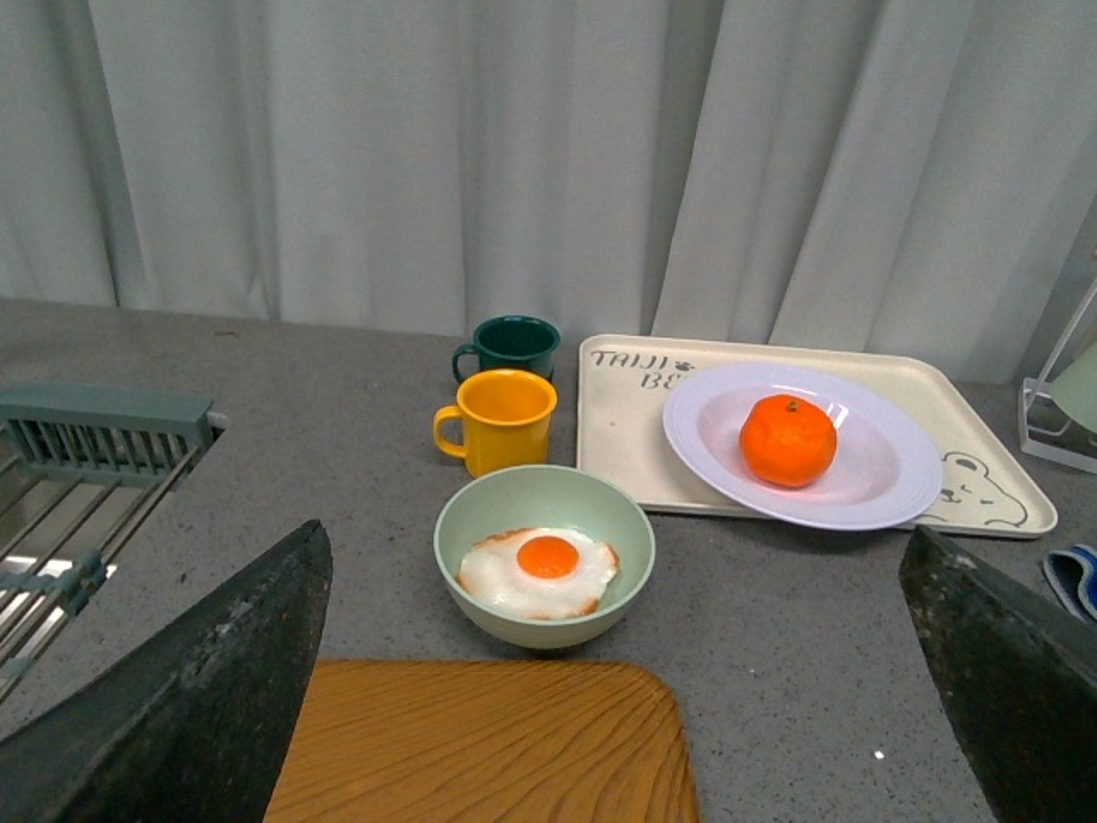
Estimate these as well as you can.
Input: narrower than 5 in, the orange at [785, 436]? Reply YES or NO.
Output: YES
Input: How far off is the orange at [785, 436] from whoever took this picture? Tell me briefly.
Output: Maybe 20.7 in.
